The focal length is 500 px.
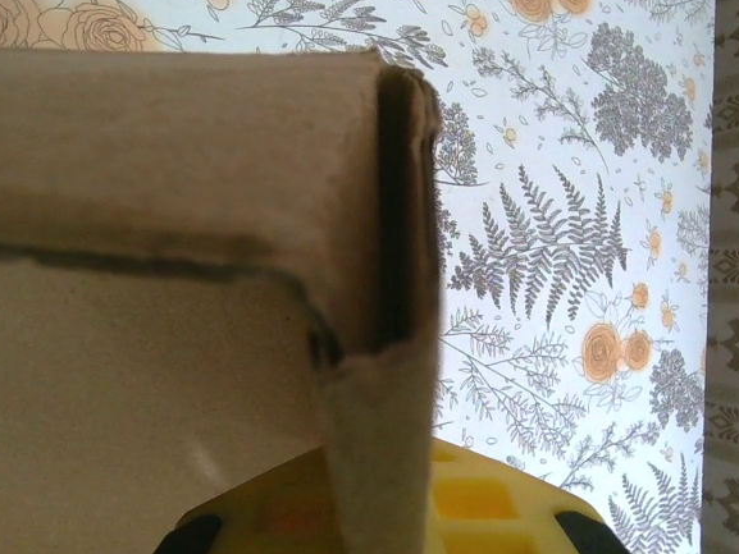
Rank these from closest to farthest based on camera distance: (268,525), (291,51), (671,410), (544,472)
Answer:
(268,525)
(291,51)
(544,472)
(671,410)

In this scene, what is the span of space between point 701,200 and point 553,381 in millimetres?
215

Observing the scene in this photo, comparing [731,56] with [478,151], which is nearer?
[478,151]

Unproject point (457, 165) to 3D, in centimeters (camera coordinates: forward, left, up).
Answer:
(27.5, -4.9, 6.2)

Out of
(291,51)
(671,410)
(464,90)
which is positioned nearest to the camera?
(291,51)

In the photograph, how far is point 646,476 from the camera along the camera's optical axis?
363 millimetres

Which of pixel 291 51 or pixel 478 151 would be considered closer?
pixel 291 51

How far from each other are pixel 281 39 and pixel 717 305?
1.456 ft

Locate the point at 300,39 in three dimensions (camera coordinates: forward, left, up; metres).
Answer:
(0.229, 0.032, 0.110)

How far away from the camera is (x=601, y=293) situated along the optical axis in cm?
33.6

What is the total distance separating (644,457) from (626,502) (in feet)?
0.115

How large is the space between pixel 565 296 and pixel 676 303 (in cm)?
12.7

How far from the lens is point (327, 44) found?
0.771ft

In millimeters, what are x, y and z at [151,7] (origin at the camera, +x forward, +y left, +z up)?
(199, 88, 109)

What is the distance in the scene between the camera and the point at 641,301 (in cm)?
35.7

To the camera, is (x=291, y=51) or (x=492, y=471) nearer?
(x=492, y=471)

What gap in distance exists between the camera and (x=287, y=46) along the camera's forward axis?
0.740ft

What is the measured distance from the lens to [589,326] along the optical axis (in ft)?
1.083

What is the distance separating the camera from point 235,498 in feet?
0.228

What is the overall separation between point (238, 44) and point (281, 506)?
7.97 inches

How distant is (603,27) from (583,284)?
17.8 centimetres

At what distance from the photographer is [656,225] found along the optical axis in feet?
1.201

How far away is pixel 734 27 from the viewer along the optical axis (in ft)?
1.460
